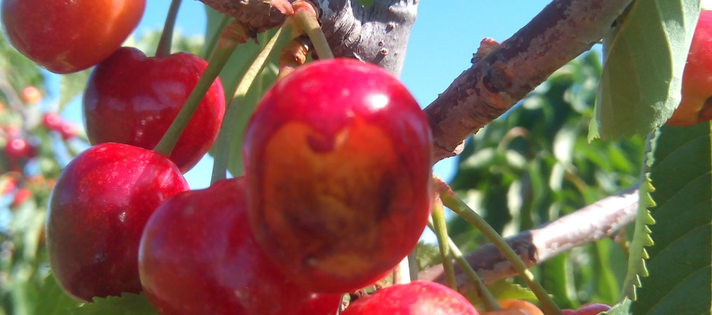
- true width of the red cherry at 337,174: 1.9 centimetres
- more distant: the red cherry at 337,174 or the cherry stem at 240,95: The cherry stem
